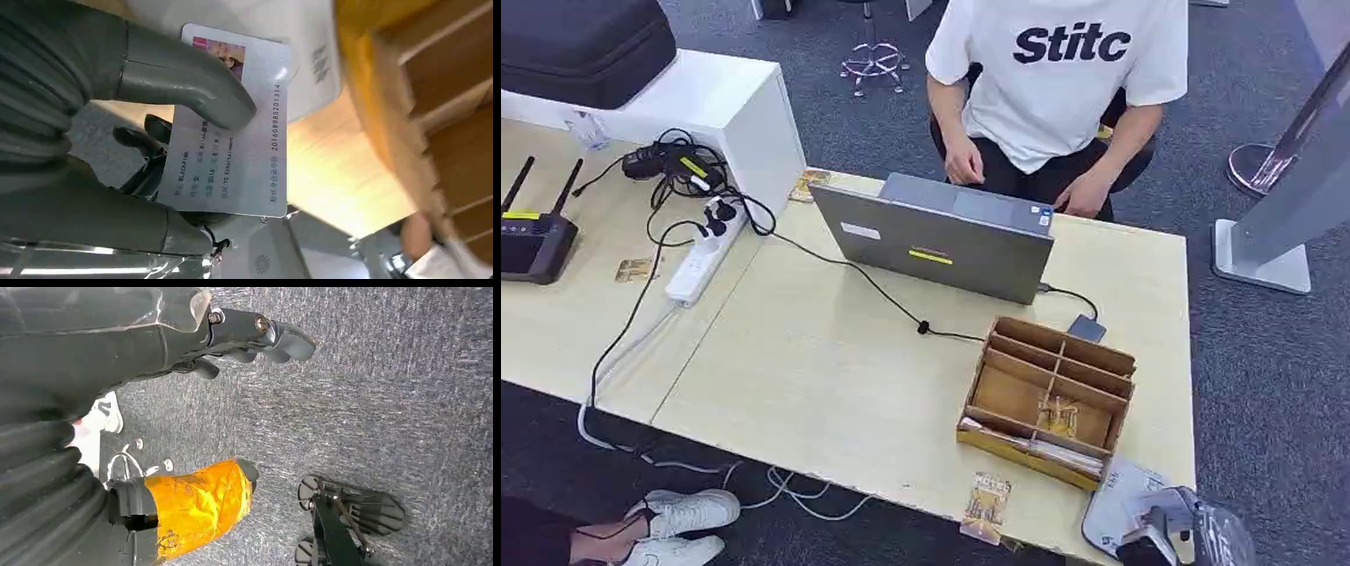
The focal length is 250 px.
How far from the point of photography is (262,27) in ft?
0.47

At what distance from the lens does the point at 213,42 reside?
137mm

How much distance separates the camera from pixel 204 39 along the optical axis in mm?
136
